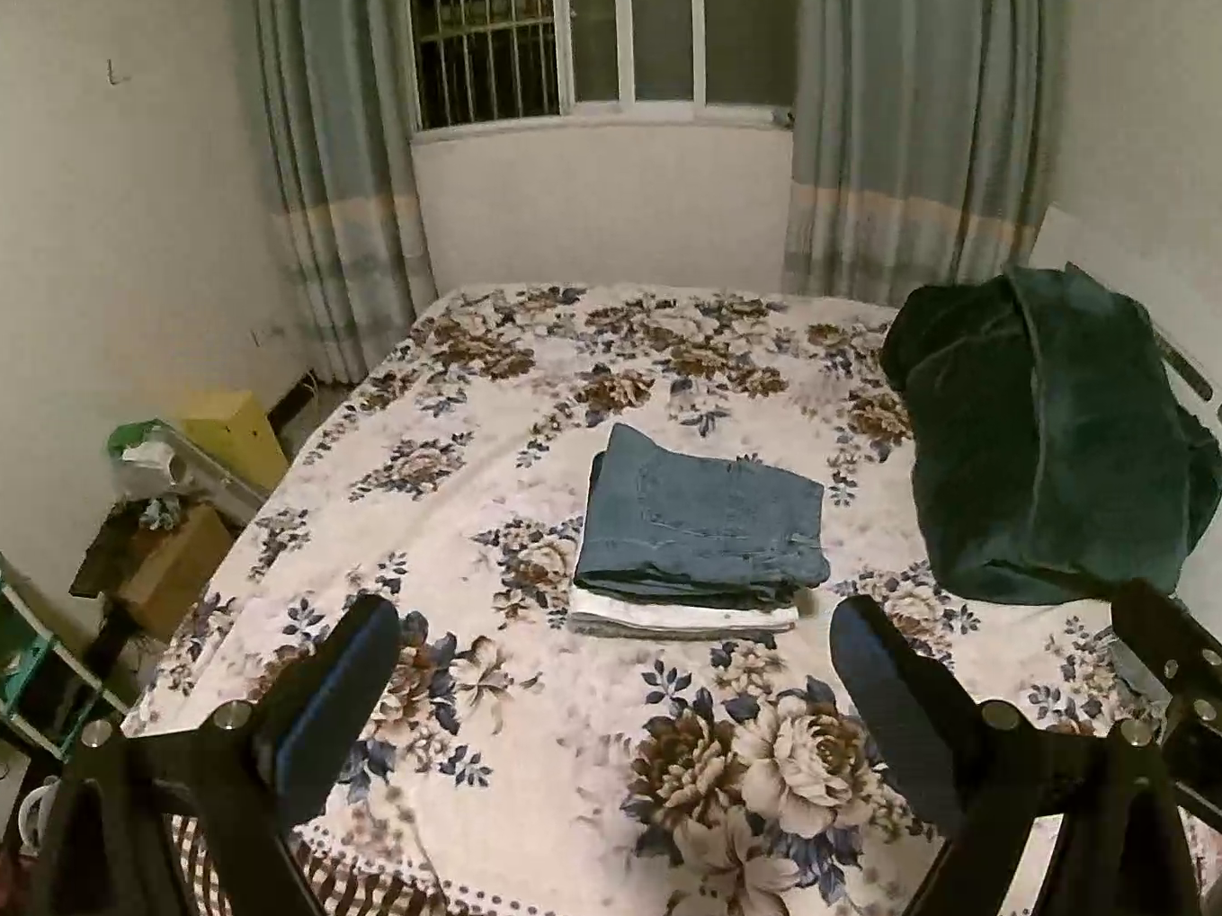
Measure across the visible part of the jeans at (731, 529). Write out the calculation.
Actual span ≈ 30.5 cm
Edges: (587, 505), (819, 544)
Span in the image = √((819 − 587)² + (544 − 505)²) = 235 px
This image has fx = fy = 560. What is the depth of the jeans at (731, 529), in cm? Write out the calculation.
Distance = focal length × actual span ÷ span in the image = 560 × 30.5 ÷ 235 = 72.7 cm
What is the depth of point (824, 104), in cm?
129.5
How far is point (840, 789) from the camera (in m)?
0.536
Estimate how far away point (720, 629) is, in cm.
66.3
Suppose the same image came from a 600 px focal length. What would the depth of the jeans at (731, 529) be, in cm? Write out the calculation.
Distance = focal length × actual span ÷ span in the image = 600 × 30.5 ÷ 235 = 77.9 cm
